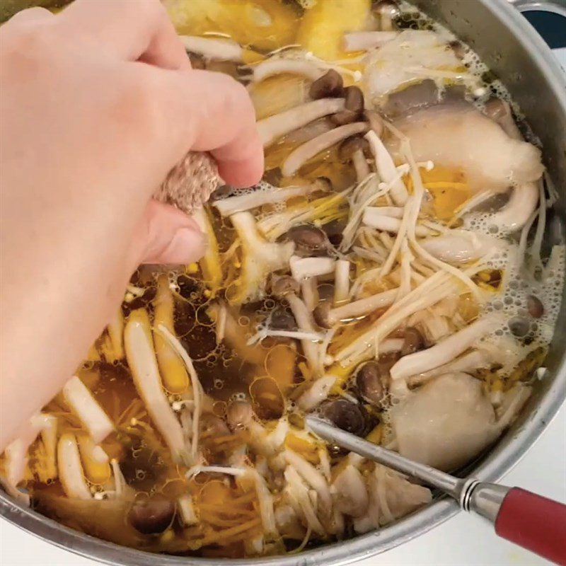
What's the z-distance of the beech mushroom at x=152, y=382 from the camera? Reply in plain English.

I'd say 17.9 in.

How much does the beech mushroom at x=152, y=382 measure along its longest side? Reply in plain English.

Roughly 2.8 in at its longest.

